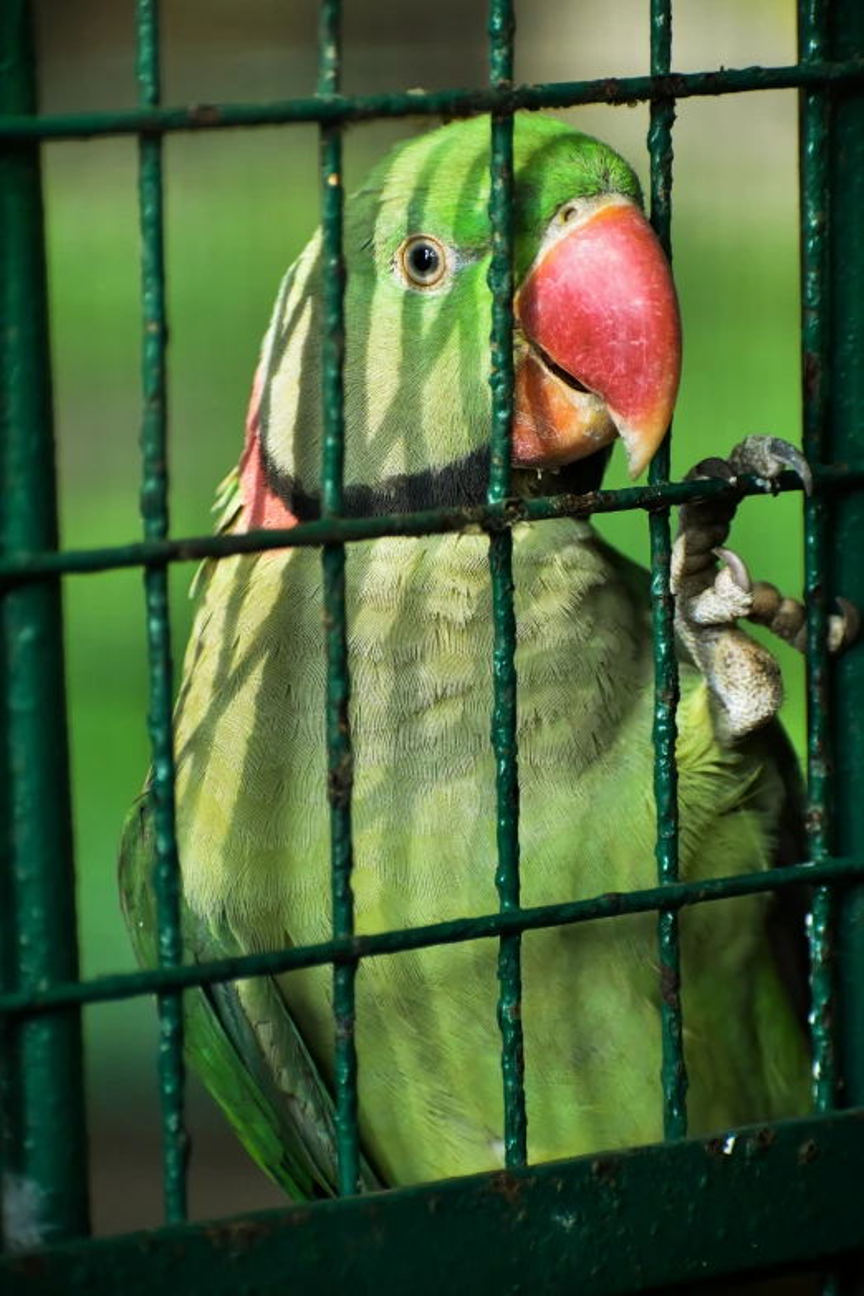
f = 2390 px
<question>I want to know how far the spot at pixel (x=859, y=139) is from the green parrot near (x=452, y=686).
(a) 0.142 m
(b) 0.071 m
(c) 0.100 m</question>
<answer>c</answer>
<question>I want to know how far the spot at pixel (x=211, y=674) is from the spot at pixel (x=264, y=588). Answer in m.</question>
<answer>0.016 m.</answer>
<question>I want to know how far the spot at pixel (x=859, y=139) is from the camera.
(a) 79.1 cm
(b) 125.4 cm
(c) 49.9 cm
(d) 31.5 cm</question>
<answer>d</answer>
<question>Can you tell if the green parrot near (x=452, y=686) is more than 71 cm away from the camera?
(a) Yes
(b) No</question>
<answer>b</answer>
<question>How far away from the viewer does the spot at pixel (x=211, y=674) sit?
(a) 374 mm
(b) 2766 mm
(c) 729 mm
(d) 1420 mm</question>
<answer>a</answer>
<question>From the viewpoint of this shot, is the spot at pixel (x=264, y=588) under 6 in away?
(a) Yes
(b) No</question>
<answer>b</answer>
